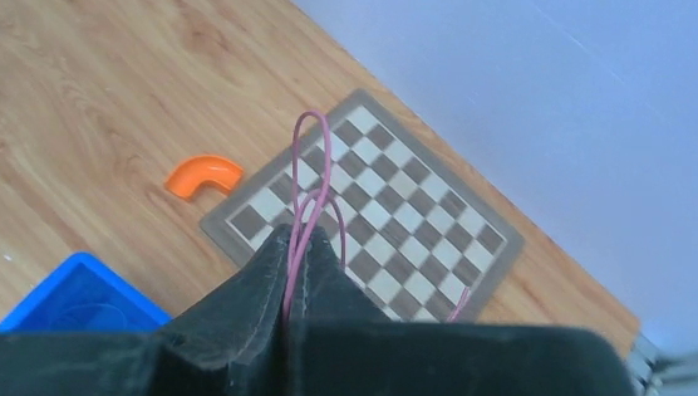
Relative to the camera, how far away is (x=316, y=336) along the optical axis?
34 mm

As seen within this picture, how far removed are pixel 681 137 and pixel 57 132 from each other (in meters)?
0.650

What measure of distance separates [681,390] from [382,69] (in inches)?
22.15

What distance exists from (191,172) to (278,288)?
20.37 inches

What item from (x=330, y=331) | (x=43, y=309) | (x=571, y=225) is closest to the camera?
(x=330, y=331)

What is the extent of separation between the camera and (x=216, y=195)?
23.67 inches

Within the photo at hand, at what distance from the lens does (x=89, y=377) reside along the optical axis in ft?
0.103

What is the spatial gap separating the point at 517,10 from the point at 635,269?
0.357 metres

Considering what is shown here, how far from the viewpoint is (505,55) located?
2.008 ft

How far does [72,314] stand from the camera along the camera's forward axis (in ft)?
1.606

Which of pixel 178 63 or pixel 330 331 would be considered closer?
pixel 330 331

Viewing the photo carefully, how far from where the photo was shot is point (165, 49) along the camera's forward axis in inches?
25.80

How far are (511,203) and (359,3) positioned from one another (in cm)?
33.5

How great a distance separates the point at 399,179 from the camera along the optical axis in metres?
0.668

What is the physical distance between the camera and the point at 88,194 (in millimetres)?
552

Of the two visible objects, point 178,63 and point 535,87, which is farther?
point 178,63

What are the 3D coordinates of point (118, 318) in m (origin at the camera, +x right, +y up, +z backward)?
(-0.216, -0.113, -0.496)

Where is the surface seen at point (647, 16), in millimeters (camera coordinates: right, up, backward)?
(271, 165, -498)

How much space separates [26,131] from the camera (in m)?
0.555

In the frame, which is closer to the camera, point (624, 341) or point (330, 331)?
point (330, 331)

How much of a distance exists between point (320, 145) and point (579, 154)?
300 mm

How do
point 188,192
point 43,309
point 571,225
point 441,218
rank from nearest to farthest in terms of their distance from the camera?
1. point 43,309
2. point 188,192
3. point 441,218
4. point 571,225

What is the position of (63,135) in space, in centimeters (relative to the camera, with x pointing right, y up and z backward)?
(-31.4, 6.9, -56.8)
